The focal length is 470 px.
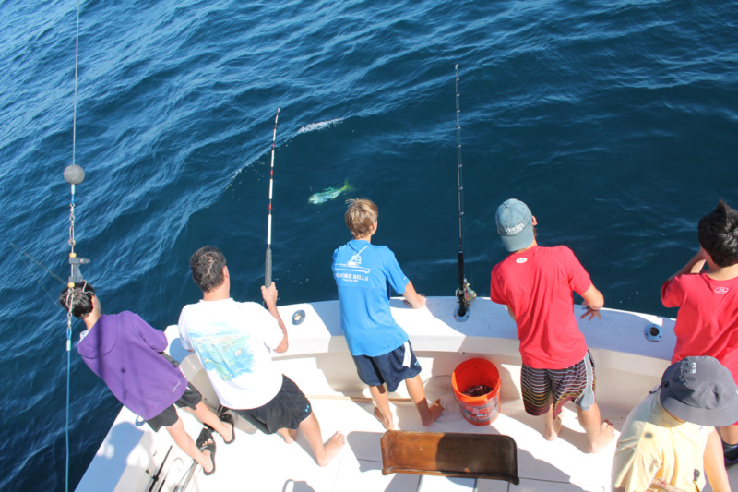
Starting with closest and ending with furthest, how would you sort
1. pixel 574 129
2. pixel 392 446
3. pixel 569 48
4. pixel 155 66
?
pixel 392 446 < pixel 574 129 < pixel 569 48 < pixel 155 66

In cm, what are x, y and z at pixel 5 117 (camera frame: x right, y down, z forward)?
(-993, -351, 1296)

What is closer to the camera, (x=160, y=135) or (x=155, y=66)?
(x=160, y=135)

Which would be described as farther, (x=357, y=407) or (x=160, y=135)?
(x=160, y=135)

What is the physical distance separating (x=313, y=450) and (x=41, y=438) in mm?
4590

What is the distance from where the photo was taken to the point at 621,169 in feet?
20.3

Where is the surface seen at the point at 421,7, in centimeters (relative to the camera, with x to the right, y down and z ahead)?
(127, -578, 1151)

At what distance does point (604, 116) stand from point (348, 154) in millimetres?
3949

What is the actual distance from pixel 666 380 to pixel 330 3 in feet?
44.9

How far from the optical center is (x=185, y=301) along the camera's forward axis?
6.68 metres

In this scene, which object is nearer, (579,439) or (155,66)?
(579,439)

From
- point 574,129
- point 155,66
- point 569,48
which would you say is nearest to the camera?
point 574,129

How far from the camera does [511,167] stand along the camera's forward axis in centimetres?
665

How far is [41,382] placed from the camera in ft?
21.8

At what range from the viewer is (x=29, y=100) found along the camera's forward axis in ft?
43.7

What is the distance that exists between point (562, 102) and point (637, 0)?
11.9ft

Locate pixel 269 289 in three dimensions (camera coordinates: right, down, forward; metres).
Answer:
(-0.64, 0.28, 3.04)

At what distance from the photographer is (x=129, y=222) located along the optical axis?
8.31m

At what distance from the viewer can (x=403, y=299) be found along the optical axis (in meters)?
3.52

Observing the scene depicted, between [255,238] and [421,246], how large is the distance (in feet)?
8.52

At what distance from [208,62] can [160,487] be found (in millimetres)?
11360

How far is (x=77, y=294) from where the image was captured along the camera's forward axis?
2.69m

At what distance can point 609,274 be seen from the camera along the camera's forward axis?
17.3 ft
